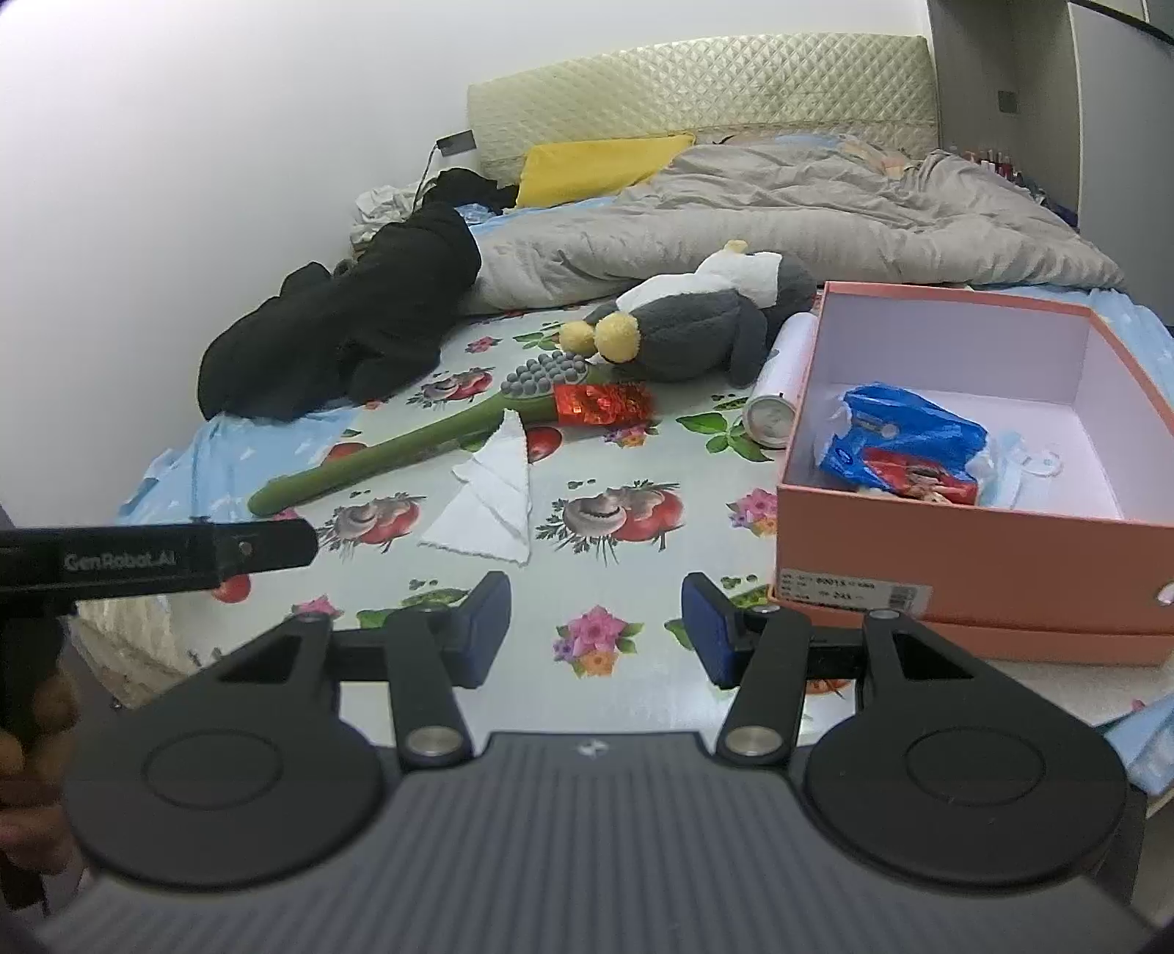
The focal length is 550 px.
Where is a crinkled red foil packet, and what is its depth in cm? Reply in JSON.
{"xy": [613, 405], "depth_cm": 56.8}
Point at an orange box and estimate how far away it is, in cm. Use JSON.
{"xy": [996, 574], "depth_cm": 23.1}
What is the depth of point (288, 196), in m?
1.51
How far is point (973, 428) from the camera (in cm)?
36.5
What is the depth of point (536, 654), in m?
0.36
